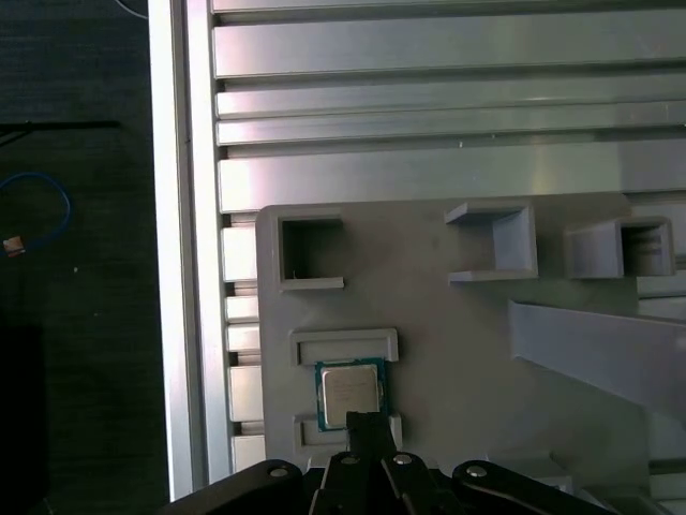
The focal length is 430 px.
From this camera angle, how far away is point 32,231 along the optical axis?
3.594 ft

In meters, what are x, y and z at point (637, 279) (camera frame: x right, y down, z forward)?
(0.175, 0.010, 0.250)

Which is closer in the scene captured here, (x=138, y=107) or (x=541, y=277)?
(x=541, y=277)

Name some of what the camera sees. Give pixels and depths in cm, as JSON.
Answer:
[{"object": "cpu", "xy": [351, 391], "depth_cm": 22.3}, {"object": "grey tray", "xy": [460, 355], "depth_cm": 23.9}]

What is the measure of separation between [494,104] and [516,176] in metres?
0.045

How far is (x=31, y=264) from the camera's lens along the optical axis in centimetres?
109.0

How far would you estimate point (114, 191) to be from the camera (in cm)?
110.3

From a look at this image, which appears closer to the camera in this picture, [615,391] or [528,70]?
[615,391]

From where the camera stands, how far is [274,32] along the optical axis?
0.249m

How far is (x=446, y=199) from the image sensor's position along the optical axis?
24.3cm

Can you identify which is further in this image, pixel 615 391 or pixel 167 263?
pixel 167 263

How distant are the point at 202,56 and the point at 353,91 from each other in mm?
92

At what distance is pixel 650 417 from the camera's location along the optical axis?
24.7cm

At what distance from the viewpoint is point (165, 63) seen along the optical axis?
247 millimetres

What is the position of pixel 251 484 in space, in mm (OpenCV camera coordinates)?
(-21, 51, 98)

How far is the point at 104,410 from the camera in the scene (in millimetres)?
1078

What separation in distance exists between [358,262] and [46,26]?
1335mm

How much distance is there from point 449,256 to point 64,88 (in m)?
1.263
